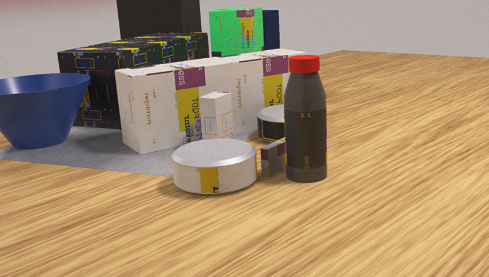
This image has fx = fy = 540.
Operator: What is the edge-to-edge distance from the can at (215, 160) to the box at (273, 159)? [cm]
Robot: 0.6
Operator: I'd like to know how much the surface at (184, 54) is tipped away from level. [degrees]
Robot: 90
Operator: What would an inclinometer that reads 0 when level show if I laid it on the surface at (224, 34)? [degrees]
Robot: 90
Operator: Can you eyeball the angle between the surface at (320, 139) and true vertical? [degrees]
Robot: 0
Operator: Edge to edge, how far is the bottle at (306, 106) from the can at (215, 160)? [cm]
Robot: 3.0
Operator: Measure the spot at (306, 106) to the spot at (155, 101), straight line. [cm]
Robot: 21.5
